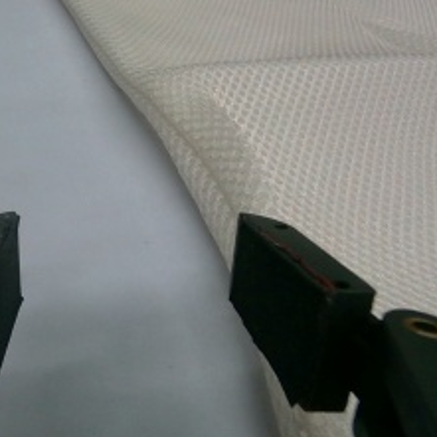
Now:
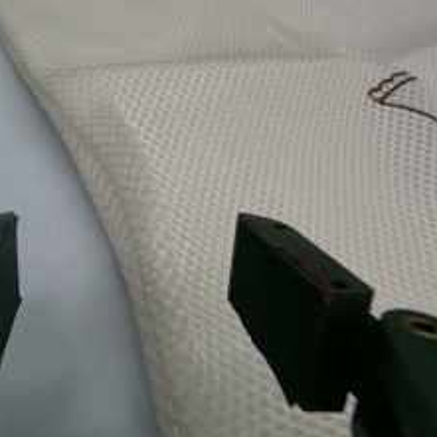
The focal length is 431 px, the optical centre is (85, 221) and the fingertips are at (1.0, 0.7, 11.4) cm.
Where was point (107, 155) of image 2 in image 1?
[210, 150]
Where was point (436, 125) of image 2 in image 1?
out of view
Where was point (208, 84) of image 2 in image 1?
[311, 81]
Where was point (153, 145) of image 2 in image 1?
[255, 142]
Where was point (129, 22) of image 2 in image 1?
[219, 26]
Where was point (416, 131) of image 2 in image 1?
out of view
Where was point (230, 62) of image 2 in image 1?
[333, 60]
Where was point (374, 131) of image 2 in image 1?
out of view
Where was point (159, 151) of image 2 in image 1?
[261, 148]
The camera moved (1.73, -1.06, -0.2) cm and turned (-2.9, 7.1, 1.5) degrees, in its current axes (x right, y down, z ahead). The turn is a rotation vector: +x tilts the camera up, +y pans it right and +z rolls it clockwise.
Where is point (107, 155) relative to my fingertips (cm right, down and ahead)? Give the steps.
Same point in image 1: (210, 150)
Lens distortion: small
Without the rotation = (210, 150) rotated by (2.9, -7.1, -1.5) degrees = (153, 127)
Shift in x = 153 - 107 = 46 px
Pixels from centre = 153 - 85 = 68 px
Depth = (focal length * move right - pixels from centre * move ahead) / shift = (431 * 1.73 - 68 * (-0.2)) / 46 = (745.63 - (-13.6)) / 46 = 759.23 / 46 = 16.5 cm
Right of the camera = (x - centre x) * depth / focal length = (107 - 85) * 16.5 / 431 = 0.8 cm
Down from the camera = (y - centre y) * depth / focal length = (155 - 221) * 16.5 / 431 = -2.5 cm
Offset = (right, down, depth) - fingertips = (0.8, -2.5, 16.5) - (1.0, 0.7, 11.4) = (-0.2, -3.2, 5.1) cm
Would closing now pinch that exact spot? no
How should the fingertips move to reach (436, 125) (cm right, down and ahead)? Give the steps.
Same point in image 1: out of view, so can't triangulate
Depth: about 21.7 cm
Right of the camera: about 17.9 cm
Down from the camera: about -4.9 cm
Offset = (right, down, depth) - fingertips = (17.9, -4.9, 21.7) - (1.0, 0.7, 11.4) = (16.9, -5.6, 10.3) cm
Would closing now pinch that exact spot? no
